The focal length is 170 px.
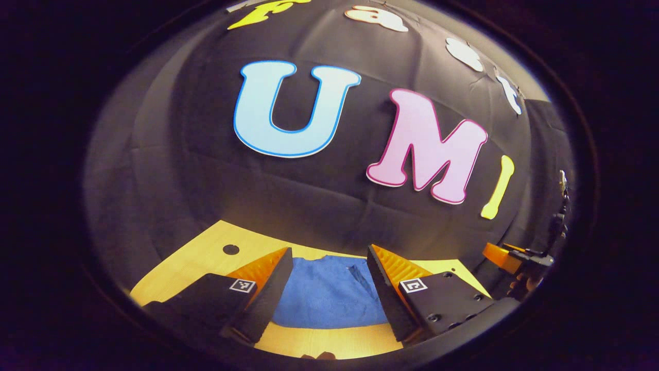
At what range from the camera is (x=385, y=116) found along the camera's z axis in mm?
368

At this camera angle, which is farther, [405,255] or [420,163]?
[405,255]

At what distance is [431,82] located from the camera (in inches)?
12.05

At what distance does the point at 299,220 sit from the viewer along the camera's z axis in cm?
51.3

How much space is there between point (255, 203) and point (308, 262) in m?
0.27

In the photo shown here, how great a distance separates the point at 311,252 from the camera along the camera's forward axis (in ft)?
1.75

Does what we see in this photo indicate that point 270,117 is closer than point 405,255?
Yes

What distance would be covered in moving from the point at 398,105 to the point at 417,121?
0.07m

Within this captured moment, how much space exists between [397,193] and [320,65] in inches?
18.23

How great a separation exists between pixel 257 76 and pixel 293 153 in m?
0.29

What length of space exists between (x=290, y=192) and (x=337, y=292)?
350mm

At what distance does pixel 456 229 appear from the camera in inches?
19.70

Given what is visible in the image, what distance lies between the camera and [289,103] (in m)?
0.37

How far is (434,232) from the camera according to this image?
0.51m

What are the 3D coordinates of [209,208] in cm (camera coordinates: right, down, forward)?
(-46.7, 8.7, 51.6)

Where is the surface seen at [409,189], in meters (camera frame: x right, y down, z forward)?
(0.237, 0.004, 0.448)

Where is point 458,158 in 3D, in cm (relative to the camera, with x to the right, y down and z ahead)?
(39.6, -10.3, 38.3)

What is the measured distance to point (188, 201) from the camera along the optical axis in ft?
1.65

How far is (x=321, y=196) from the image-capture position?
473 millimetres

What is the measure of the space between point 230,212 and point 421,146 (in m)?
0.66
